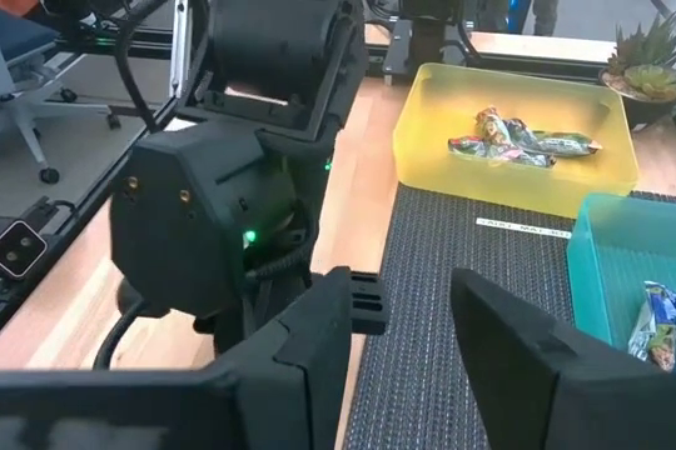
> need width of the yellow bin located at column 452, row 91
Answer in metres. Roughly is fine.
0.26 m
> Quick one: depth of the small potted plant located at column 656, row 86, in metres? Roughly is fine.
0.51 m
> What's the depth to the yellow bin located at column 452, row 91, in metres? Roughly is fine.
0.58 m
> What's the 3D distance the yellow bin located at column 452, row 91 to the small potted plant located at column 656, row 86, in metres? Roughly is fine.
0.26 m
